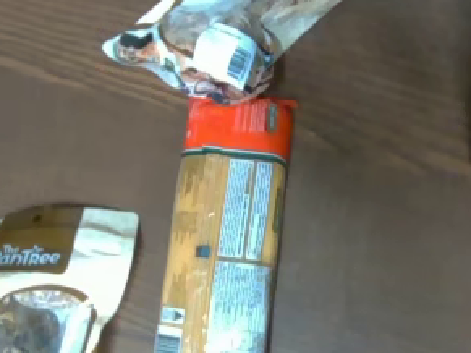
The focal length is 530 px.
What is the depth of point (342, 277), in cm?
41.2
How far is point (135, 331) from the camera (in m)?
0.417
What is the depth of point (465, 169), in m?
0.422
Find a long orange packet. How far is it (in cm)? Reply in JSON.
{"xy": [227, 217], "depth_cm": 39.1}
